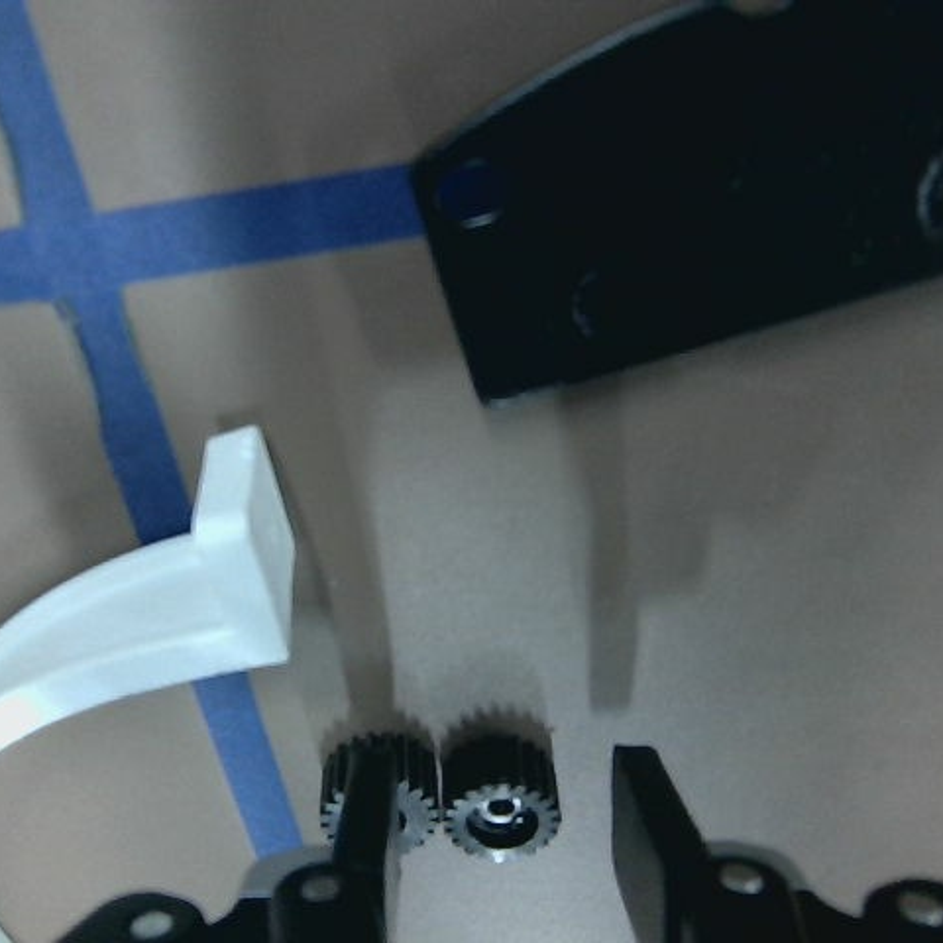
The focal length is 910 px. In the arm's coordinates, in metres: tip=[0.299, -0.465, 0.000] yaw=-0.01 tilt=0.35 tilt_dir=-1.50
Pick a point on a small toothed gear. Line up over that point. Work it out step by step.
Small toothed gear: at (503, 816)
Where the gripper would land: (503, 793)
Gap right in the picture ≈ 0.001 m
Gap up in the picture ≈ -0.008 m
Picture right, in the arm's axes = (cos(yaw), sin(yaw)) = (cos(-0.01), sin(-0.01)) = (1.000, -0.010)
Picture up, in the arm's axes = (-sin(yaw), cos(yaw)) = (0.010, 1.000)
Move = gap right × picture right + gap up × picture up = 0.001 × (1.000, -0.010) + (-0.008) × (0.010, 1.000) = (0.001, -0.008) m
Goal = tip + move = (0.299, -0.465) + (0.001, -0.008) = (0.300, -0.473) m
Length of the move = √(0.001² + (-0.008)²) = 0.008 m
Lined up before moving (within 0.02 m)? 0.008 < 0.02, so yes
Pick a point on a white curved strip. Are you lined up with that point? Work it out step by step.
White curved strip: at (189, 608)
Where the gripper would land: (503, 793)
Gap right in the picture ≈ -0.045 m
Gap up in the picture ≈ 0.049 m
Picture right, in the arm's axes = (cos(yaw), sin(yaw)) = (cos(-0.01), sin(-0.01)) = (1.000, -0.010)
Picture up, in the arm's axes = (-sin(yaw), cos(yaw)) = (0.010, 1.000)
Move = gap right × picture right + gap up × picture up = -0.045 × (1.000, -0.010) + 0.049 × (0.010, 1.000) = (-0.045, 0.049) m
Goal = tip + move = (0.299, -0.465) + (-0.045, 0.049) = (0.254, -0.416) m
Length of the move = √((-0.045)² + 0.049²) = 0.067 m
Lined up (within 0.02 m)? 0.067 ≥ 0.02, so no
